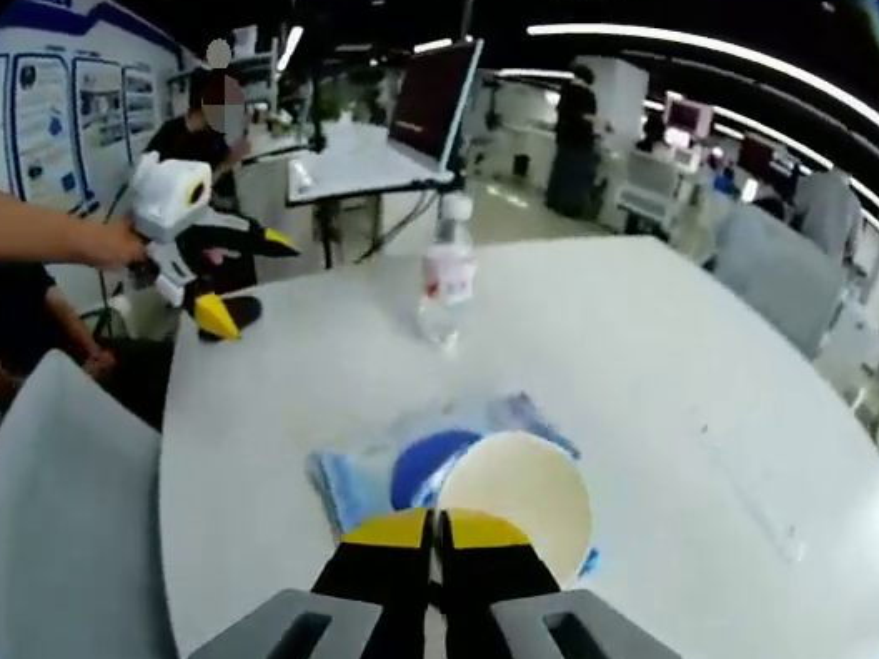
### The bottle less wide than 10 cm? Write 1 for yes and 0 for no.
1

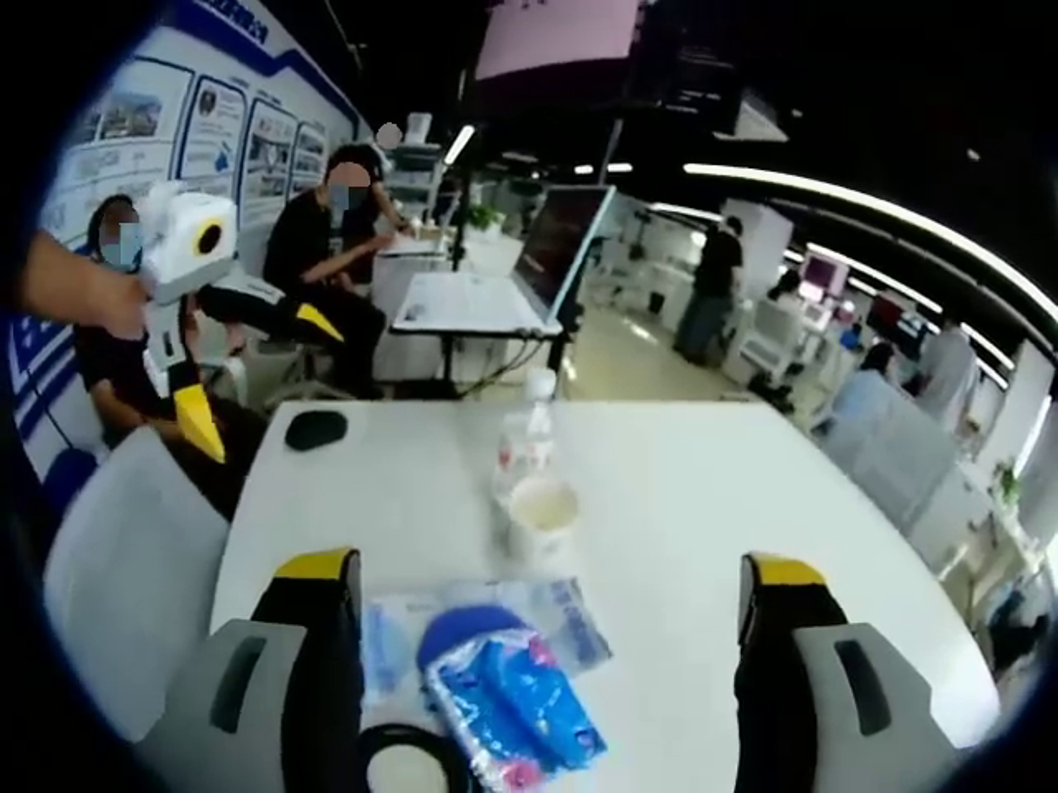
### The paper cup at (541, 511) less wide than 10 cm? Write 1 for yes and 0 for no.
1

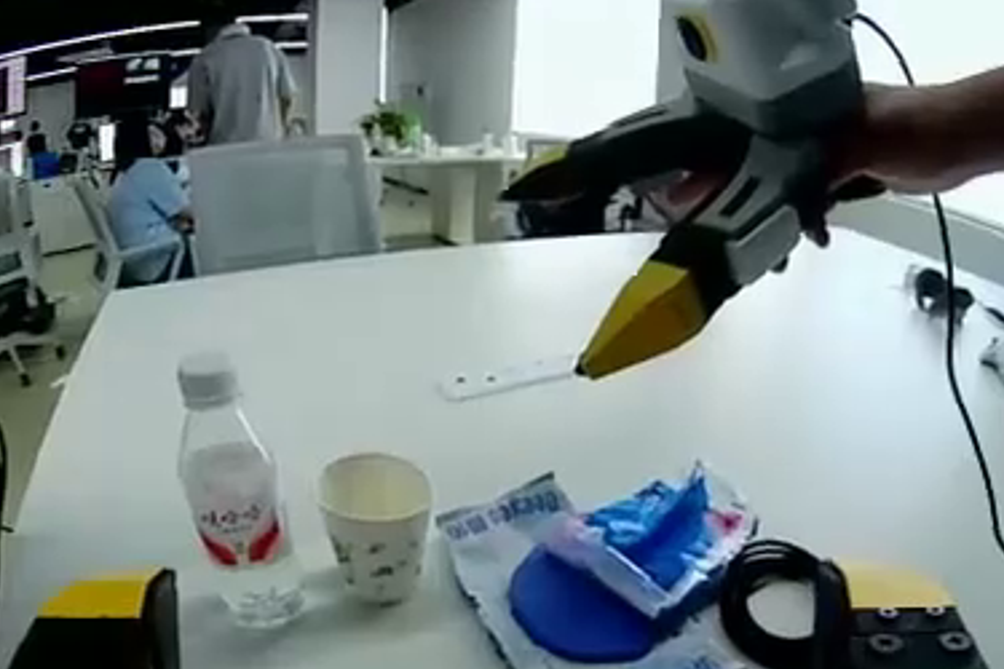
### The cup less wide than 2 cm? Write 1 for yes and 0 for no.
0

